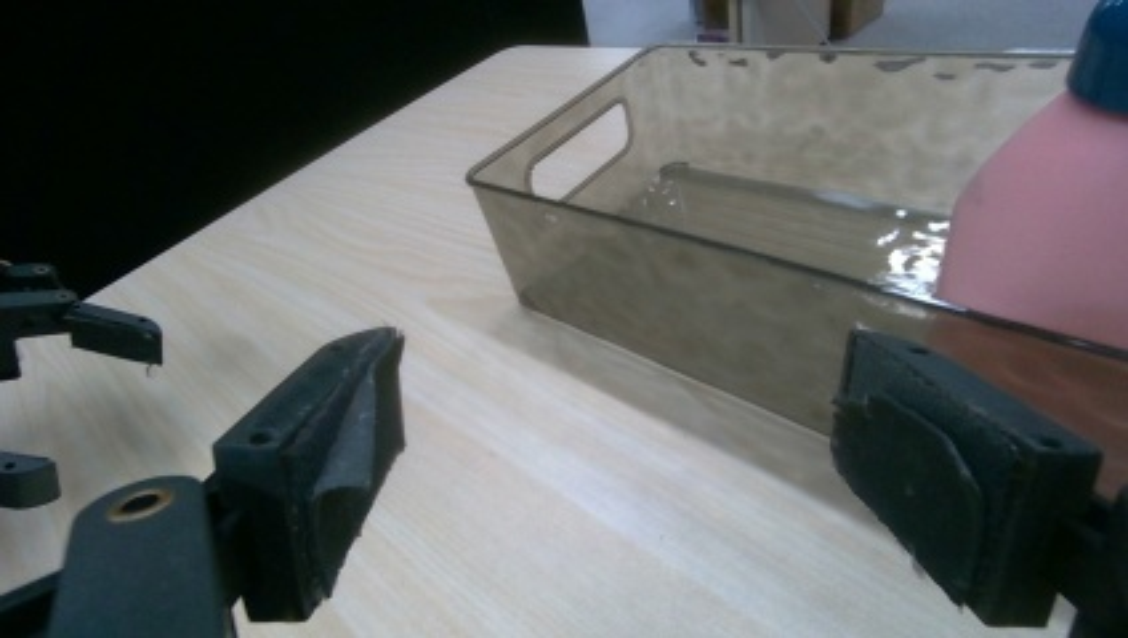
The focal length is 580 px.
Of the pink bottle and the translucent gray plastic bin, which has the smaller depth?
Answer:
Between the pink bottle and the translucent gray plastic bin, the one closer to the camera is the pink bottle.
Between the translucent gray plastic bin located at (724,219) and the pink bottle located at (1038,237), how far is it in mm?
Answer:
Going straight from the pink bottle located at (1038,237) to the translucent gray plastic bin located at (724,219) covers 193 mm.
